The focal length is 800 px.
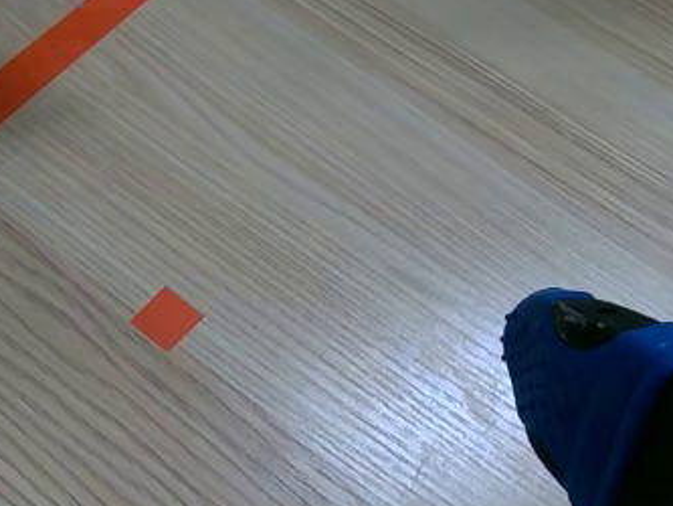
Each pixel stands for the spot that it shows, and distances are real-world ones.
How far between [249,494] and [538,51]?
25.3 centimetres

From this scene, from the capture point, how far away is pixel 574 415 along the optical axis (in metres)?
0.10

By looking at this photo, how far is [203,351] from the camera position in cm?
29.0

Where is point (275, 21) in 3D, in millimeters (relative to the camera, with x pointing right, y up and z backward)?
(-28, 106, -368)

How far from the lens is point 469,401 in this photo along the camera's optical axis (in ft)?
1.00

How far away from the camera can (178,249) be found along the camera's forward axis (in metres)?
0.31

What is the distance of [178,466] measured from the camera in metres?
0.27

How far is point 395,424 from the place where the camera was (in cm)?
29.4

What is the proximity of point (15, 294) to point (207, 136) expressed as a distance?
0.10 metres

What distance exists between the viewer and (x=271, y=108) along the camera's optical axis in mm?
346

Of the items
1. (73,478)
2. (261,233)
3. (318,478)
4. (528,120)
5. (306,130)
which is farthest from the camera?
(528,120)

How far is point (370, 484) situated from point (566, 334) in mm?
197

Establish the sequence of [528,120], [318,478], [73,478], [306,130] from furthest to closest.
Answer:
1. [528,120]
2. [306,130]
3. [318,478]
4. [73,478]

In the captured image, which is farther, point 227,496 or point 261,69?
point 261,69

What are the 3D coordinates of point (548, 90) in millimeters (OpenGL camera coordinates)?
(98, 76, -385)

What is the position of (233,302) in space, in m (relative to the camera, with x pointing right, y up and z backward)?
(-0.040, -0.019, -0.301)

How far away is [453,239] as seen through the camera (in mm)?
337

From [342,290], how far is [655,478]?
0.751ft

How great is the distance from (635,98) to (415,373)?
0.612 feet

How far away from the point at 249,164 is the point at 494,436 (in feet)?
0.48

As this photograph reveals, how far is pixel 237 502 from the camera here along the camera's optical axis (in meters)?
0.27

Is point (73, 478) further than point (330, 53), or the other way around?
point (330, 53)
